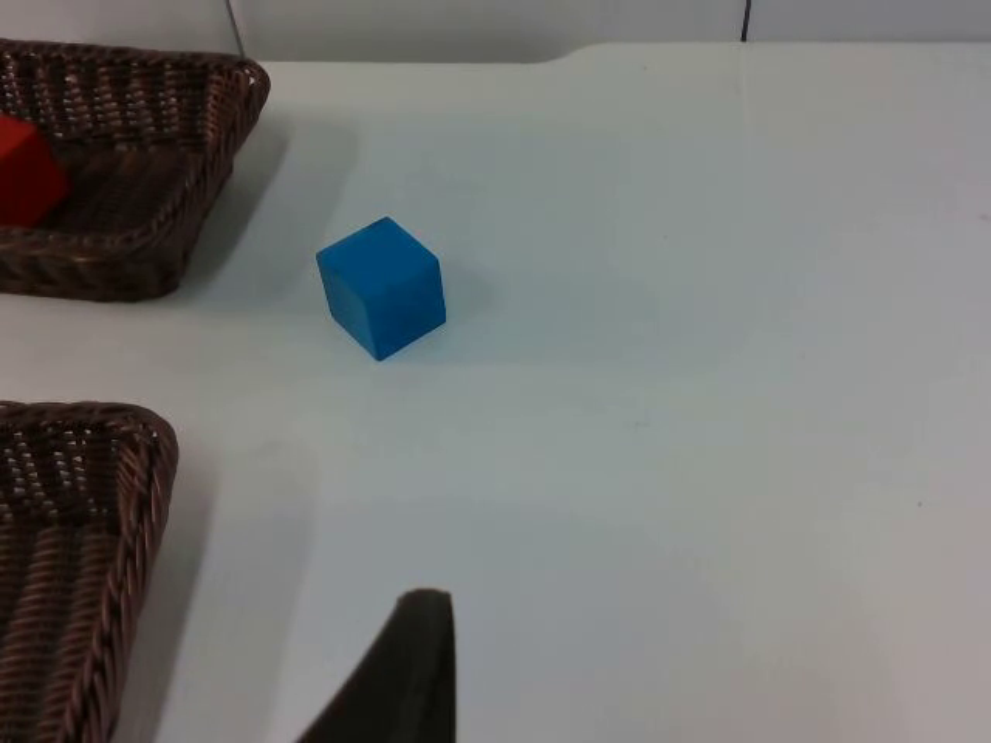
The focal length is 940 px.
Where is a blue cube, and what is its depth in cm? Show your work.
Position in the image: (380, 277)
Edges: (352, 234), (415, 338)
Size in pixels = sqrt((415 - 352)**2 + (338 - 234)**2) = 122 px
Actual size ~ 6.7 cm
Distance = focal length * actual size / size in pixels = 940 * 6.7 / 122 = 51.6 cm
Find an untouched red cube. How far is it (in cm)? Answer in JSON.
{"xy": [33, 178], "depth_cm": 58.0}
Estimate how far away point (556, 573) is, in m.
0.434
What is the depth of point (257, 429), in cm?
50.0
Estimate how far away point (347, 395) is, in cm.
51.2
